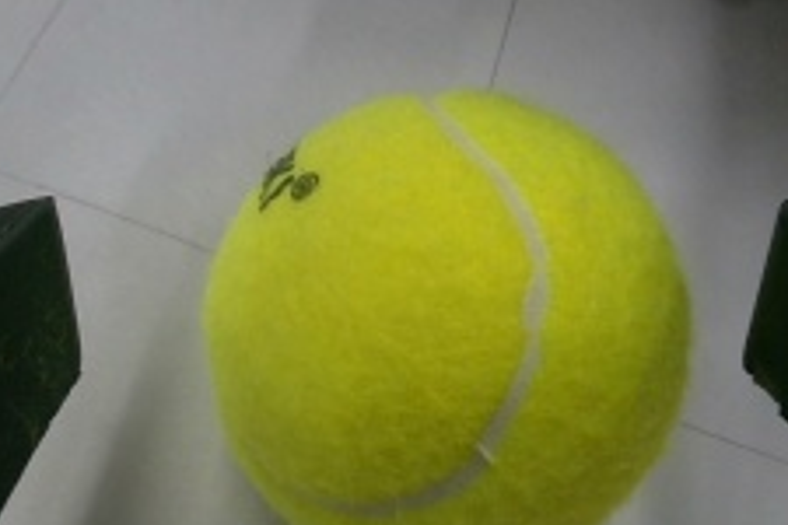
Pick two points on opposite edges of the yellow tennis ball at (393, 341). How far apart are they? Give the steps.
Physical size ~ 5.9 cm
Edge pixels: (211, 372), (688, 293)
Apparent size = sqrt((688 - 211)**2 + (372 - 293)**2) = 483 px
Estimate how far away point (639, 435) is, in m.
0.087
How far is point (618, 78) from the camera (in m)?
0.189
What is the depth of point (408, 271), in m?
0.080
